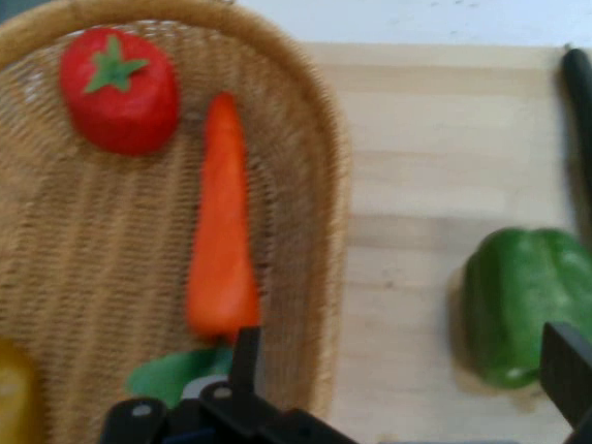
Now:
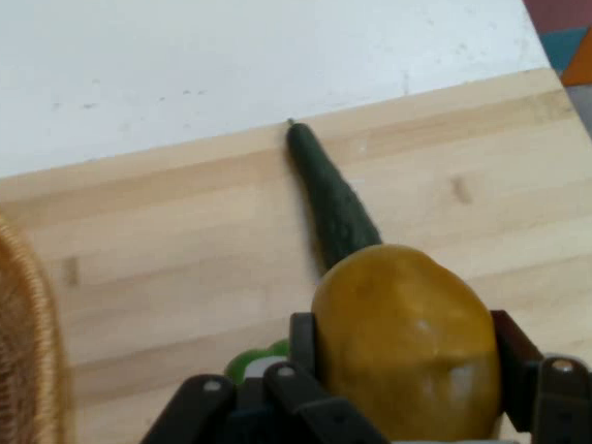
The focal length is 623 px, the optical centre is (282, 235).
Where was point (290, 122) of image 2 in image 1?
[567, 47]
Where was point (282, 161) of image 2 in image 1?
[551, 82]
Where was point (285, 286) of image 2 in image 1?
[533, 194]
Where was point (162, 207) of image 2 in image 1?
[426, 98]
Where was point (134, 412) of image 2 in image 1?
[372, 263]
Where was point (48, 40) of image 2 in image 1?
out of view
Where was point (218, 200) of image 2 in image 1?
[480, 104]
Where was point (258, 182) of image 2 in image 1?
[523, 96]
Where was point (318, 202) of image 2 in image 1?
[587, 124]
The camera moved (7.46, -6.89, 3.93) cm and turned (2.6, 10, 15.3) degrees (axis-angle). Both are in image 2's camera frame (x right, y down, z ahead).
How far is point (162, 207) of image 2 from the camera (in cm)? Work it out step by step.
In image 1: (426, 98)
Lens distortion: small
With the camera's turn undone = (426, 98) rotated by (-2.6, -10, -15.3) degrees = (279, 112)
Parallax in x = 279 - 162 = 117 px
Pixels from centre = 279 - 282 = -3 px
Depth = (focal length * move right - pixels from centre * move ahead) / parallax = (623 * 7.46 - (-3) * 3.93) / 117 = (4647.58 - (-11.79)) / 117 = 4659.37 / 117 = 39.8 cm
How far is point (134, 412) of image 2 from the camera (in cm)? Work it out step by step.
In image 1: (372, 263)
Lens distortion: small
With the camera's turn undone = (372, 263) rotated by (-2.6, -10, -15.3) degrees = (272, 281)
Parallax in x = 272 - 134 = 138 px
Pixels from centre = 272 - 282 = -10 px
Depth = (focal length * move right - pixels from centre * move ahead) / parallax = (623 * 7.46 - (-10) * 3.93) / 138 = (4647.58 - (-39.3)) / 138 = 4686.88 / 138 = 34.0 cm
